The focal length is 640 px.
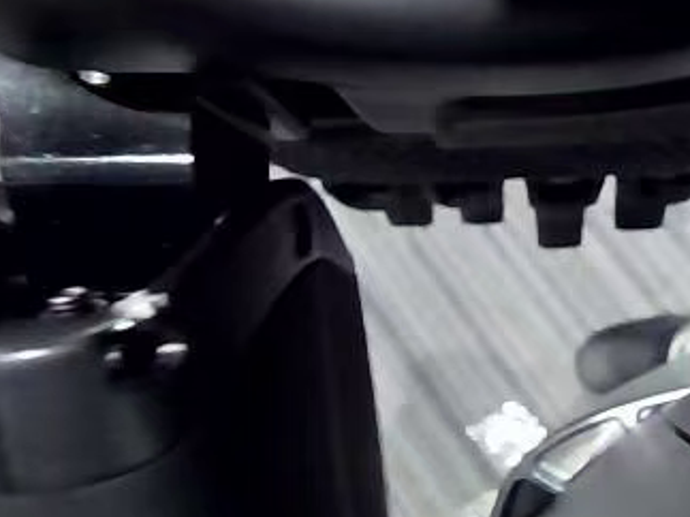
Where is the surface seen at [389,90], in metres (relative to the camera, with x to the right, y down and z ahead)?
(0.004, -0.016, 0.061)

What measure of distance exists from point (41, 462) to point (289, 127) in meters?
0.036

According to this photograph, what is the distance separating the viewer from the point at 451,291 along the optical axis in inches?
24.99

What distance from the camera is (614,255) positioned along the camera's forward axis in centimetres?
58.2

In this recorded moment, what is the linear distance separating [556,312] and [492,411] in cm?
11.8

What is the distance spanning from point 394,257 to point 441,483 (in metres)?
0.237

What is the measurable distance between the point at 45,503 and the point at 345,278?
0.035 metres

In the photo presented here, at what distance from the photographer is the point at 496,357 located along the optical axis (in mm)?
623

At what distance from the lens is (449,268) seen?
0.634 meters

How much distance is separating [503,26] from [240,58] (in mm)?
23

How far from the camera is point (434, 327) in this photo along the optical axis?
25.27 inches

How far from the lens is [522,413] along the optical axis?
61.8 centimetres

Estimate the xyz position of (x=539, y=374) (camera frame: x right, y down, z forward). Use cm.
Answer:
(19.1, 11.5, 61.1)

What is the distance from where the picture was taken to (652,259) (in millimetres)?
570

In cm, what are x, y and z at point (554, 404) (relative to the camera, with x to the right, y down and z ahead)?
(20.5, 14.4, 60.6)

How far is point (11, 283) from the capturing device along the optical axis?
5.9 cm

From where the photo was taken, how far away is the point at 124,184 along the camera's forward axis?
0.202ft
